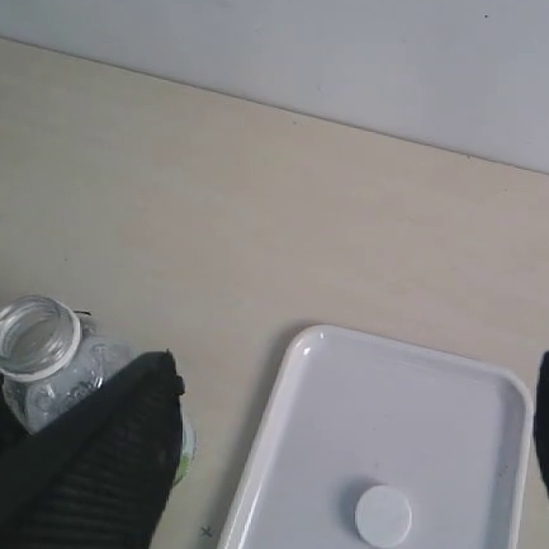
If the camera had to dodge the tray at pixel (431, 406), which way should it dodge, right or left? left
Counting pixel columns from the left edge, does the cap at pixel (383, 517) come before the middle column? no
